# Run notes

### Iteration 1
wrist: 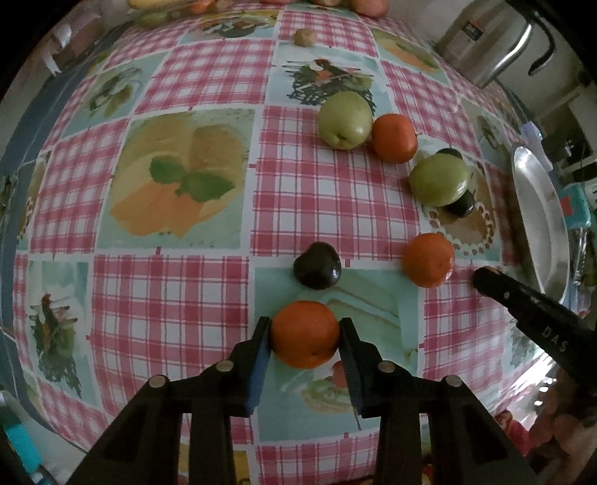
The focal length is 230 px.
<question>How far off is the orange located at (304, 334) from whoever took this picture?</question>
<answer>roughly 10.0 cm</answer>
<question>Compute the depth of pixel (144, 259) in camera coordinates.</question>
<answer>roughly 12.6 cm</answer>

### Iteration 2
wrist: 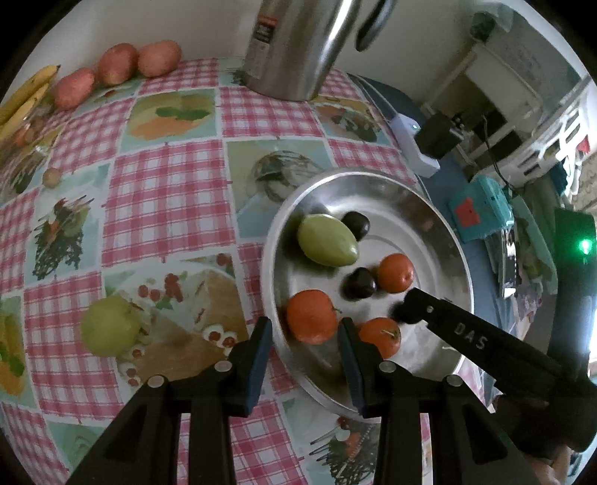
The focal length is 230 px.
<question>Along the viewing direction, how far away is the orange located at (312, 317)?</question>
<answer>roughly 15.1 cm</answer>
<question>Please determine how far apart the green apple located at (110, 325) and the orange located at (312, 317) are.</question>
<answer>roughly 13.6 cm</answer>
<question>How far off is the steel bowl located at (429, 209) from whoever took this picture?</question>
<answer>roughly 23.2 cm</answer>
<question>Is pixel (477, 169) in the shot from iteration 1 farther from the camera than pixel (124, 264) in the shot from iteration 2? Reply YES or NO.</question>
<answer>YES</answer>
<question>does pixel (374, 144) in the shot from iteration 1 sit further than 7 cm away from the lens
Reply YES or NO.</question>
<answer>YES</answer>
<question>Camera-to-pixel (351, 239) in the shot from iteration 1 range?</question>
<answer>roughly 15.0 cm</answer>
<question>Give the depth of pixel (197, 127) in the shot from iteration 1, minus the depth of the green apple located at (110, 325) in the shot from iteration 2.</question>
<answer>4.0 cm</answer>
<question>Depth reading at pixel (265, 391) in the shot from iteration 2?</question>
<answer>roughly 15.5 cm</answer>
